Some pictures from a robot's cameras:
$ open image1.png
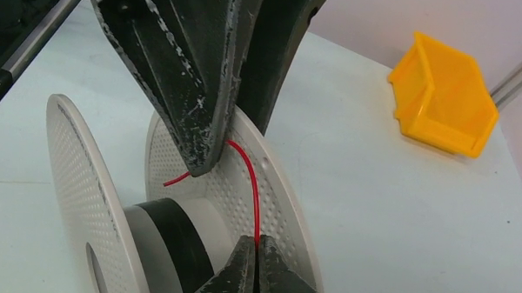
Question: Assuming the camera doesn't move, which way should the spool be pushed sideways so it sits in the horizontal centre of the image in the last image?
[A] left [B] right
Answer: B

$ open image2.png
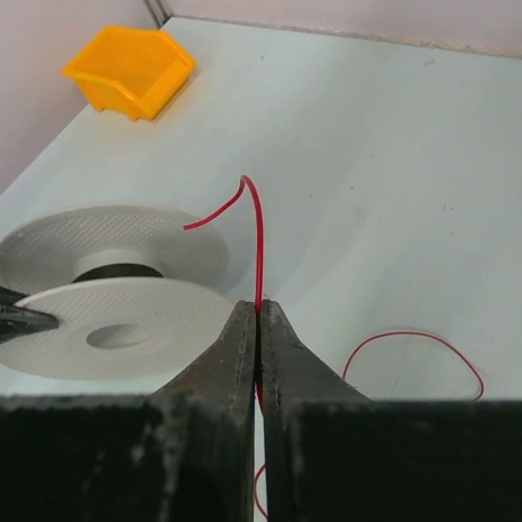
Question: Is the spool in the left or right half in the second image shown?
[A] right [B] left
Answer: B

